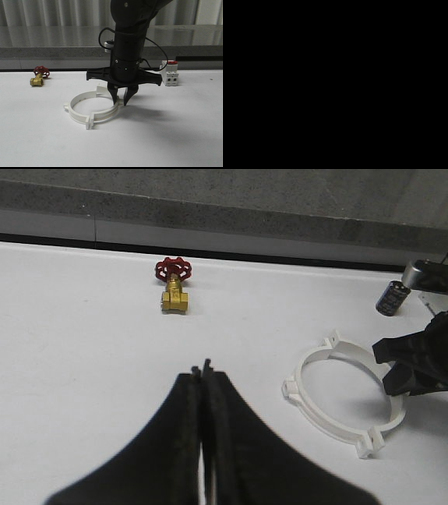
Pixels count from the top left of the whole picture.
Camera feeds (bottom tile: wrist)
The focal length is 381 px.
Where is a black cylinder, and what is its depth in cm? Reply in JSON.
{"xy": [391, 296], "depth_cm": 56.0}
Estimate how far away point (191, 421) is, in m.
0.093
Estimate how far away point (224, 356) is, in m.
0.469
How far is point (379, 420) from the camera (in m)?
0.433
